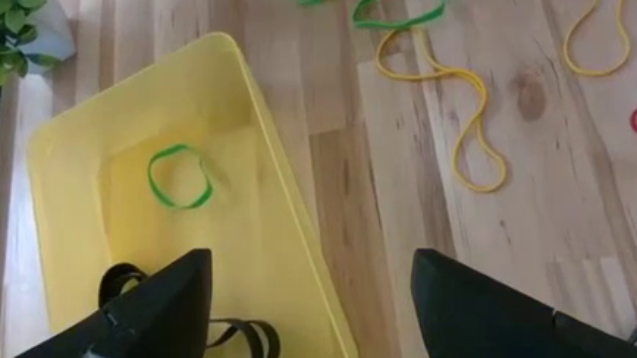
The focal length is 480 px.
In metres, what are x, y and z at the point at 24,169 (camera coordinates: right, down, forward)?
(-0.283, -0.009, 0.432)

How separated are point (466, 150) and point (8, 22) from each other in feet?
1.176

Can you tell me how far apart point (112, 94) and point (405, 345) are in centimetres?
27.7

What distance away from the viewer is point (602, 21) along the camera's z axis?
331 mm

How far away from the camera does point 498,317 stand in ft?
0.248

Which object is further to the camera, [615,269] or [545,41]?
[545,41]

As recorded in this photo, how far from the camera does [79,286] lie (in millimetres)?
347

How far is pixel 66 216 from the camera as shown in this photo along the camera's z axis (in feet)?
1.191

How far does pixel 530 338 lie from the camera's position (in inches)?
2.70

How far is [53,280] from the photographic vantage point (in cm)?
32.8

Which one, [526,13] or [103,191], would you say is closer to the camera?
[526,13]

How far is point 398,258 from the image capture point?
323 millimetres

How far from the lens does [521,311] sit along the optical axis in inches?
3.01

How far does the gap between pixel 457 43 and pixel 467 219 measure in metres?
0.129

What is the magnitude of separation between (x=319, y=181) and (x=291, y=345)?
11.8 cm

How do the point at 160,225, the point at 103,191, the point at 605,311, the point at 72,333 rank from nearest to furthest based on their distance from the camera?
the point at 72,333 < the point at 605,311 < the point at 160,225 < the point at 103,191

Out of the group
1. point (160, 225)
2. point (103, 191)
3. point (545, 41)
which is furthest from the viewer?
point (103, 191)

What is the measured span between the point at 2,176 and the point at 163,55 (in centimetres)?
20.1

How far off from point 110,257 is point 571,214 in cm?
33.8

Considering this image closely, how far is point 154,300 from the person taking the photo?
0.246 feet

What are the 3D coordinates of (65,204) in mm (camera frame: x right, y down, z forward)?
(-204, 21, 366)

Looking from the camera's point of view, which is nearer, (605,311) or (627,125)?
(605,311)

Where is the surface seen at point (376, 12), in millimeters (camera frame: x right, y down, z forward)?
(44, -130, 379)
